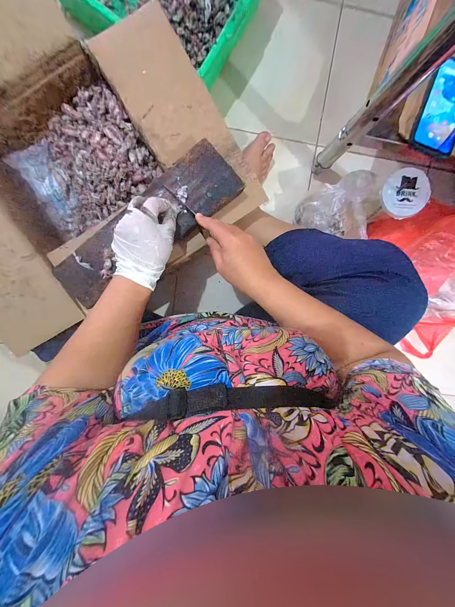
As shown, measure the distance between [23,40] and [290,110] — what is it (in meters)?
0.500

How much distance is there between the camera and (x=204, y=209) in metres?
0.382

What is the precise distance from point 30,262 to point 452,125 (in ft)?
2.553

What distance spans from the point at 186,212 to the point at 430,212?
0.540 m

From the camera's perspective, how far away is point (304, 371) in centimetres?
25.7

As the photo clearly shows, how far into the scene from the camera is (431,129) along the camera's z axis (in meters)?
0.395

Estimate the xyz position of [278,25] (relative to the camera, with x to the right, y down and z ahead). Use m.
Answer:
(0.116, -0.626, 0.507)

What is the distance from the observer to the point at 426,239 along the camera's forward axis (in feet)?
1.430

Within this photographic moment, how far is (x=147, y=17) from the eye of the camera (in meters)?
0.358

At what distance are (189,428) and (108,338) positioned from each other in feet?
0.575

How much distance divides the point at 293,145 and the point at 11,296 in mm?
672

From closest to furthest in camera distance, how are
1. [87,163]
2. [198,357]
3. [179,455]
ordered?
[179,455] → [198,357] → [87,163]

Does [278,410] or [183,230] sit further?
[183,230]

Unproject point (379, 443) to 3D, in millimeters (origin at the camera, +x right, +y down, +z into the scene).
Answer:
(124, 114, 184)

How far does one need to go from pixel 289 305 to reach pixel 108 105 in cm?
46.6

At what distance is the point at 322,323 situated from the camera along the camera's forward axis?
1.075 ft

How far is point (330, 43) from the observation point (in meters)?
0.524

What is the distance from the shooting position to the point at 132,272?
324mm

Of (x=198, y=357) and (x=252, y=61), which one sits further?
(x=252, y=61)

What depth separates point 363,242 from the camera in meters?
0.410

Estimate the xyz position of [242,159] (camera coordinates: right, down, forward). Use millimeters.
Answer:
(27, -260, 406)

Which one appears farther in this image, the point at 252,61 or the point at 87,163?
the point at 252,61

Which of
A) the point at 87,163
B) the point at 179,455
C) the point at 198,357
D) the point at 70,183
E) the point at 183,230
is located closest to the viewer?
the point at 179,455
